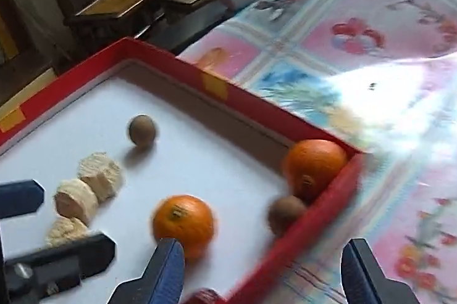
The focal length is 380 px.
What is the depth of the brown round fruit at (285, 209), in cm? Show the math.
Physical size ≈ 2.0 cm
Edge pixels: (269, 226), (298, 197)
Size in pixels = sqrt((298 - 269)^2 + (226 - 197)^2) = 41 px
Depth = focal length * physical size / size in pixels = 380 * 2.0 / 41 = 18.5 cm
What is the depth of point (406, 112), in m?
0.250
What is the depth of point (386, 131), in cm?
24.1
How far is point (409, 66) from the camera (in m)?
0.286
